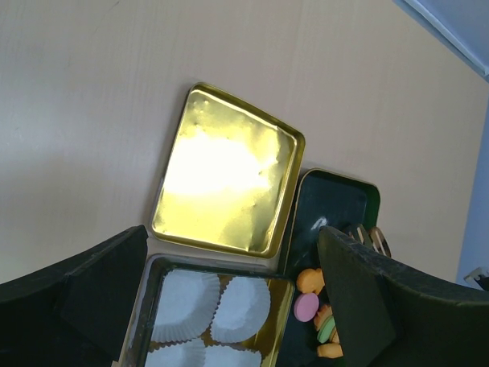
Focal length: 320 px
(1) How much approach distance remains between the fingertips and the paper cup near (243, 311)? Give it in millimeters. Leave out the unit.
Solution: 55
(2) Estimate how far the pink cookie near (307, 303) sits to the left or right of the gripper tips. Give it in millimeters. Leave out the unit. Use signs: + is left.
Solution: -98
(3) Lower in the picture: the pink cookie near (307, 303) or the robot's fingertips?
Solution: the pink cookie near (307, 303)
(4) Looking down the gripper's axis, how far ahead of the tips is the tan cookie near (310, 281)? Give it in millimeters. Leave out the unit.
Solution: 106
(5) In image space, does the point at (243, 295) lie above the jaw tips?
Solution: no
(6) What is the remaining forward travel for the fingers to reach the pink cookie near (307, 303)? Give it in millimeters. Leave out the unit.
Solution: 86
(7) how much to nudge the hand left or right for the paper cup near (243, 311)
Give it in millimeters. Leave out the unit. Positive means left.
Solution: -5
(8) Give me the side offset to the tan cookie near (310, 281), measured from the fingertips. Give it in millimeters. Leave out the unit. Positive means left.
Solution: -100
